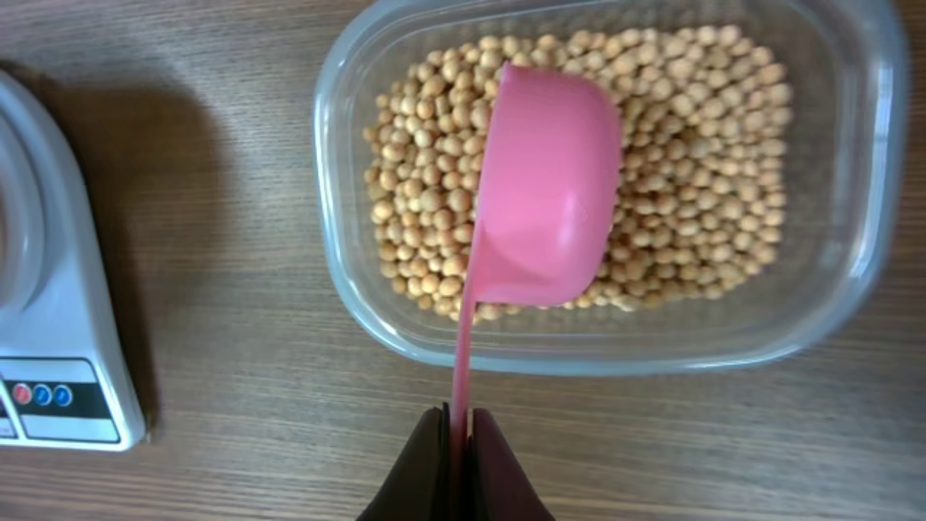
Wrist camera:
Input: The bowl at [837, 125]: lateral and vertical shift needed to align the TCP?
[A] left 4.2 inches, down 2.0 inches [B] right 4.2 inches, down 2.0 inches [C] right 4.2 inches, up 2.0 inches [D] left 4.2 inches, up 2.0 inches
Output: [C] right 4.2 inches, up 2.0 inches
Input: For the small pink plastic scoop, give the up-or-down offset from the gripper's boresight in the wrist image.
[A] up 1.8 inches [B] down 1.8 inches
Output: [A] up 1.8 inches
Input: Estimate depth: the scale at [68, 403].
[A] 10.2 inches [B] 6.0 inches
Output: [A] 10.2 inches
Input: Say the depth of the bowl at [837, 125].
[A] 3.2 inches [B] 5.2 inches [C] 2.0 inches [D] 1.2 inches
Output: [B] 5.2 inches
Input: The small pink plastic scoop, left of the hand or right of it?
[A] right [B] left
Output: [A] right
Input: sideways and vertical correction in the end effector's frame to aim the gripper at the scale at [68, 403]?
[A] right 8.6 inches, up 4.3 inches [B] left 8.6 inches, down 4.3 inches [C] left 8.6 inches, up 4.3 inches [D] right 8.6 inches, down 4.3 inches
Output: [B] left 8.6 inches, down 4.3 inches
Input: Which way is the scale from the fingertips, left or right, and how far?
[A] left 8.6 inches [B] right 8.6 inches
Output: [A] left 8.6 inches
